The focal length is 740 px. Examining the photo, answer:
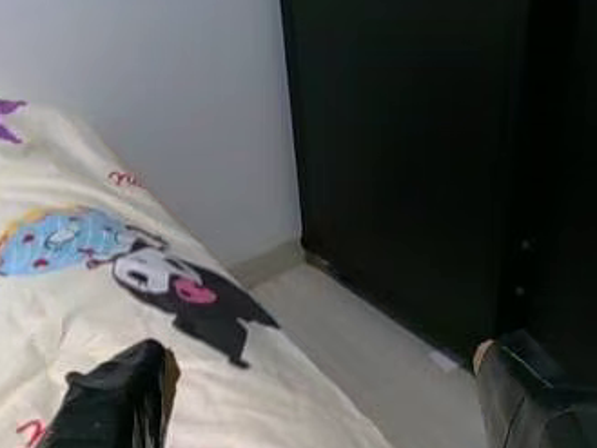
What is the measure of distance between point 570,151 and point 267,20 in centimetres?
50.4

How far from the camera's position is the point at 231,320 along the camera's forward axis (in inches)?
23.79

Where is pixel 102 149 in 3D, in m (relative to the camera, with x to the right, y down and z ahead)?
(-0.241, -0.090, 0.898)

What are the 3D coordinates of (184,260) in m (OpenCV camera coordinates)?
(-0.107, 0.035, 0.680)

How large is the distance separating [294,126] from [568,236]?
49.4 centimetres

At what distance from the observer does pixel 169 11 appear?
1.035 metres

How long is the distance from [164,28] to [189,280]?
0.518m

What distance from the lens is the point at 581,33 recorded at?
0.781 metres

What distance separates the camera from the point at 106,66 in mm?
1011

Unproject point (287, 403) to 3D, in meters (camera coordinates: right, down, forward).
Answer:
(-0.008, 0.126, 0.507)

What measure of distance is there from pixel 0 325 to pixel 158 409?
51.8 cm

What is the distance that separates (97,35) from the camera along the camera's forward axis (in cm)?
98.9

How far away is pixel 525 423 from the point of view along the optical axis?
3.37 inches

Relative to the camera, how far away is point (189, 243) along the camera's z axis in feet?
2.419

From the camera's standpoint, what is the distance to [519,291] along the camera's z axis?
0.980 m

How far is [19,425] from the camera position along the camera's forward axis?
0.476m
